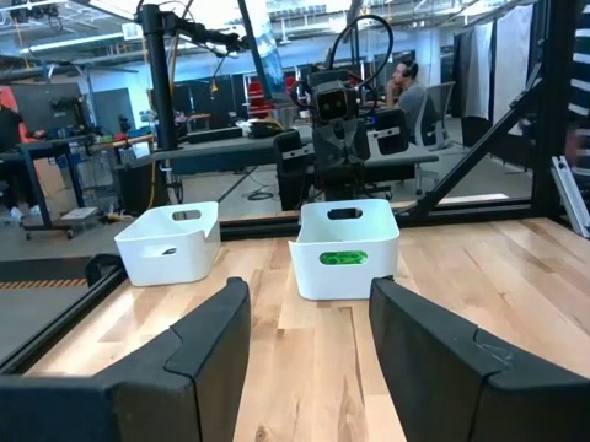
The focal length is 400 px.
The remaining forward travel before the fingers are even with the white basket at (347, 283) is 34.7 cm.
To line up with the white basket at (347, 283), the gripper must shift right.
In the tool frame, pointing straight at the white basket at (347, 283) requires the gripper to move down.
